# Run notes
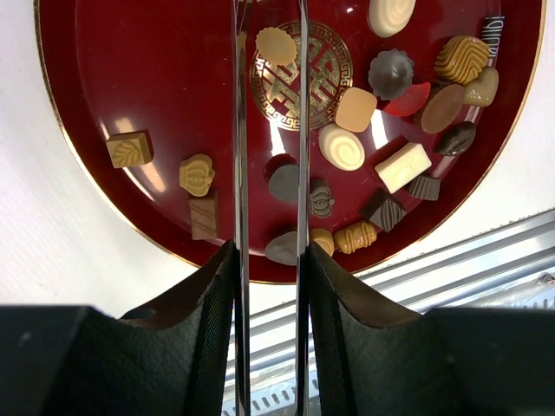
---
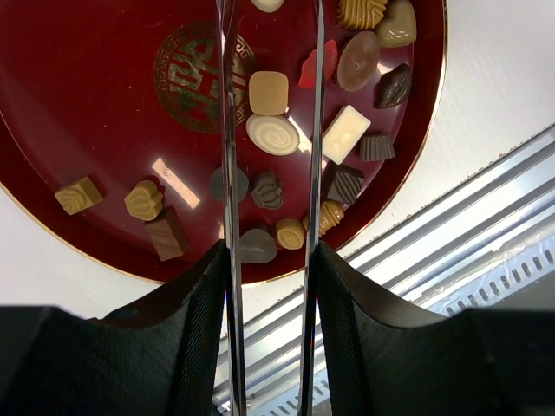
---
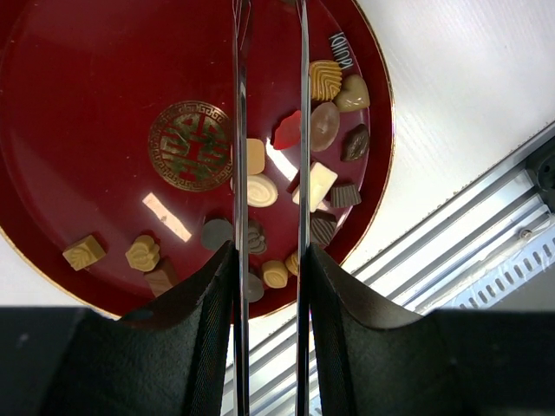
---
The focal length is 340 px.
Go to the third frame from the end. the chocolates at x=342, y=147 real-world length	1.5 inches
